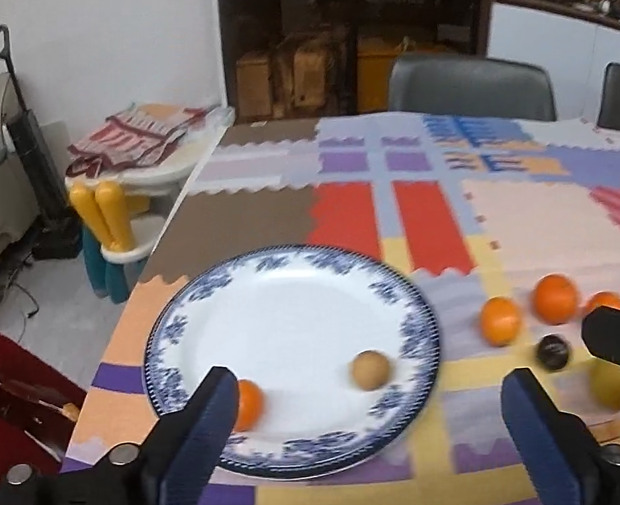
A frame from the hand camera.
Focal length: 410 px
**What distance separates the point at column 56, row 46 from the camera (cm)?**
138.3

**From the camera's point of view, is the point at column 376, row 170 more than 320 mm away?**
Yes

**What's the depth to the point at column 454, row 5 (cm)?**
120.9

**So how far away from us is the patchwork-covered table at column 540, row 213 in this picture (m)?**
0.419

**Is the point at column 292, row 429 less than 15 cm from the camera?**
No

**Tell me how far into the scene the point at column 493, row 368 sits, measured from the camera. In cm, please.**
26.2

